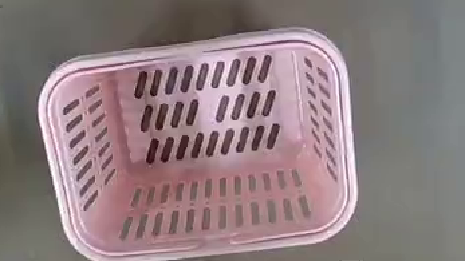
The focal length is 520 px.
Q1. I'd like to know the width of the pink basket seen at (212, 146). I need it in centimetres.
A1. About 27.5 centimetres across.

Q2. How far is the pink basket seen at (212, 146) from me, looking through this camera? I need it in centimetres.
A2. 62.4 centimetres, roughly.

